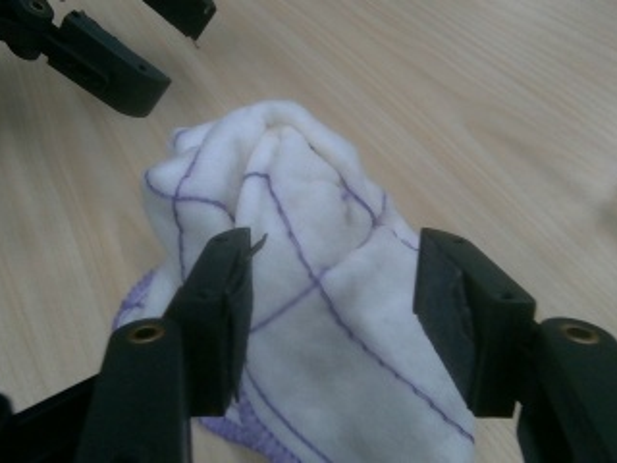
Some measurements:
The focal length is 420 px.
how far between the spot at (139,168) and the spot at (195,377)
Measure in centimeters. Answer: 16cm.
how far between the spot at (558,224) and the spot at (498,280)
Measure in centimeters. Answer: 14cm.
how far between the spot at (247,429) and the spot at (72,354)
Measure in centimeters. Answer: 7cm.
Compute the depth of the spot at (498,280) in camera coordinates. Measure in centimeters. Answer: 8cm.
